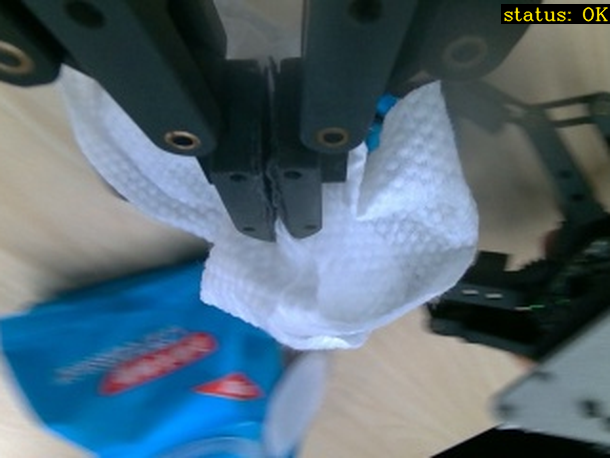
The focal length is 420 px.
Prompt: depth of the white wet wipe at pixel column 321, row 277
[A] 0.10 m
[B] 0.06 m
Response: [A] 0.10 m

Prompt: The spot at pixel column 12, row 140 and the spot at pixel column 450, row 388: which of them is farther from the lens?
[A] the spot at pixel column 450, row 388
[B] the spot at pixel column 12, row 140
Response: [A] the spot at pixel column 450, row 388

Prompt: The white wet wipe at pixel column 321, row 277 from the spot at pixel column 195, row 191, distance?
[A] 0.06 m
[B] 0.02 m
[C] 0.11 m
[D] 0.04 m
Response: [D] 0.04 m

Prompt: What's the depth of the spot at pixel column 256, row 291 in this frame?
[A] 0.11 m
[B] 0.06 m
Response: [A] 0.11 m

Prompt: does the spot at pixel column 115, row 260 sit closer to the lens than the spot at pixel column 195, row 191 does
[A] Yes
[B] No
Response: [B] No

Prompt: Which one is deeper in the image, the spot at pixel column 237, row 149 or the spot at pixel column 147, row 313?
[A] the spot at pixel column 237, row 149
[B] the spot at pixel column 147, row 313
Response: [B] the spot at pixel column 147, row 313

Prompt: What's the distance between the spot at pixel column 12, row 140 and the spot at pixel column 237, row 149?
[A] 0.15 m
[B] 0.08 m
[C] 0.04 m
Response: [A] 0.15 m

